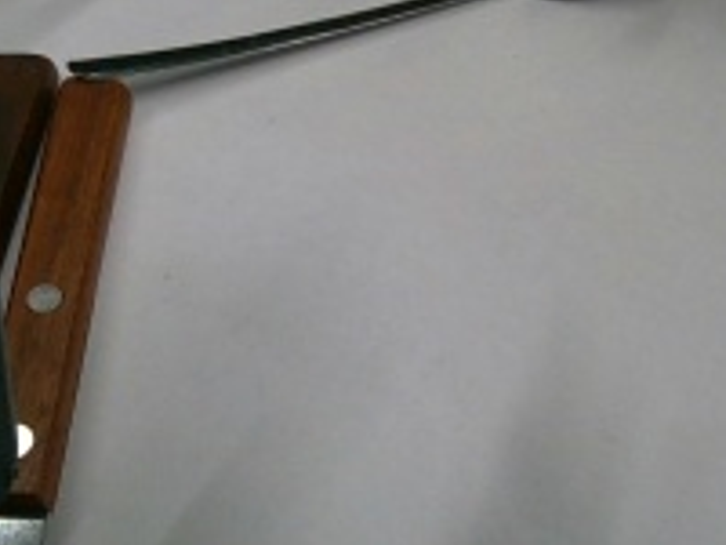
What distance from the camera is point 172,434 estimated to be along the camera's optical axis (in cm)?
13.7

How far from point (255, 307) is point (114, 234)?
0.034 meters

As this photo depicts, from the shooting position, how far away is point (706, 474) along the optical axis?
0.488ft

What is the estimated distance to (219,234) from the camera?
0.541ft

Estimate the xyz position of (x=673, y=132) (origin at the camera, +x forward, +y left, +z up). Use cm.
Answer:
(20.7, -8.0, 3.6)

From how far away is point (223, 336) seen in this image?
0.150 metres

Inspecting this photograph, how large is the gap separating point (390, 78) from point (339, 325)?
0.259 ft

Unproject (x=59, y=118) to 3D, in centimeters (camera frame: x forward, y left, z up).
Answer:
(16.3, 6.4, 3.3)

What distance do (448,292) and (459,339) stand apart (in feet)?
0.038

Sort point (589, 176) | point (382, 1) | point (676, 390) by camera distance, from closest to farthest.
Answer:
point (676, 390)
point (589, 176)
point (382, 1)

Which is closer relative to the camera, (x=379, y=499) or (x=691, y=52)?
(x=379, y=499)

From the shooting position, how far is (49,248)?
14.4cm

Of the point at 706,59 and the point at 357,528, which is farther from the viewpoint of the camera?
the point at 706,59

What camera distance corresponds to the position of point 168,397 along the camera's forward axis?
0.141m

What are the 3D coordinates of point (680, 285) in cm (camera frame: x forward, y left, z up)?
(17.6, -6.9, -0.3)

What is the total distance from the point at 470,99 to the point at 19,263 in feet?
0.386

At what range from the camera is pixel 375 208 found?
176 millimetres

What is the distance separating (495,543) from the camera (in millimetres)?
134

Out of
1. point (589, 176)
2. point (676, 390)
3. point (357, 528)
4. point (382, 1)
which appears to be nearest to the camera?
point (357, 528)

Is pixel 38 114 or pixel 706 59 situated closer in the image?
pixel 38 114

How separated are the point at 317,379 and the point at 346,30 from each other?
0.107 m

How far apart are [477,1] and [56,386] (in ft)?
0.540

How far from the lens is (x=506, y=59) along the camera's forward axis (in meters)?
0.216
